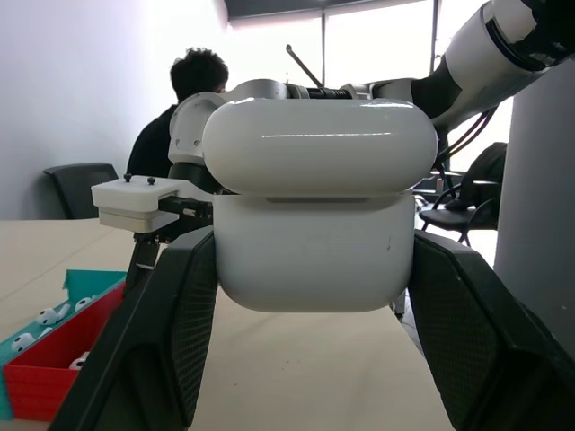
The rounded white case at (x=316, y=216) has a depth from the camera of 8cm.
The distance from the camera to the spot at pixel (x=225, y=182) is 8cm.
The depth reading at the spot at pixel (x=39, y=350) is 23cm.
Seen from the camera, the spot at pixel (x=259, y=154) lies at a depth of 7cm.
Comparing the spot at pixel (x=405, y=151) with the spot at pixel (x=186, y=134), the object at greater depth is the spot at pixel (x=186, y=134).
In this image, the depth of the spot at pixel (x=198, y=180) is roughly 27cm.
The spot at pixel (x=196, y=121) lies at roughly 29cm from the camera.
